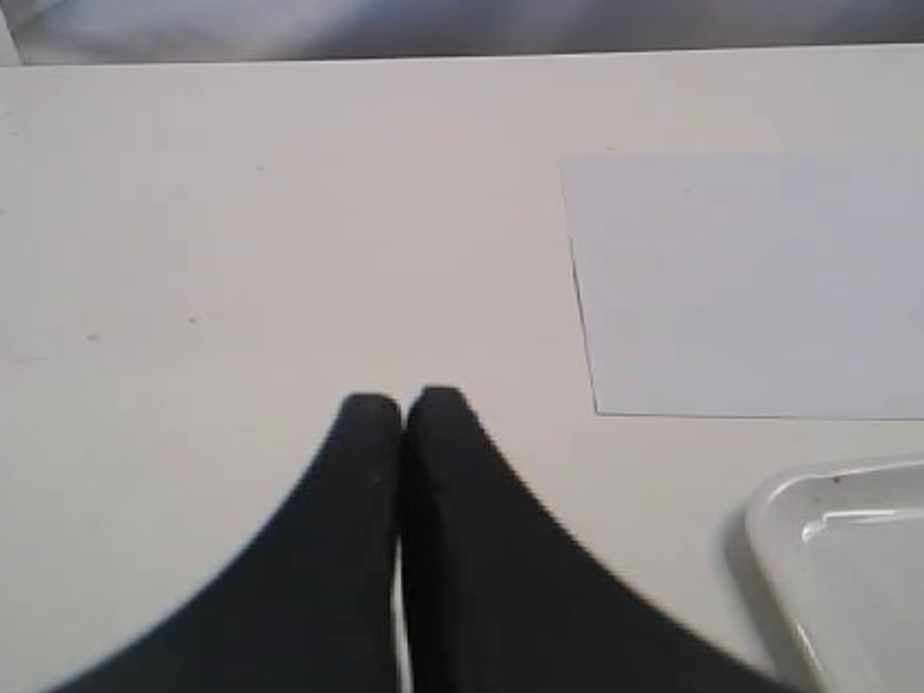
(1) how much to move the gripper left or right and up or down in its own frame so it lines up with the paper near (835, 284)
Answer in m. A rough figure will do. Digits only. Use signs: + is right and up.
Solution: 0.20, -0.13
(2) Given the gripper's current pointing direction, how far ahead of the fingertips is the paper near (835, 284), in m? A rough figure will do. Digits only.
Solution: 0.35
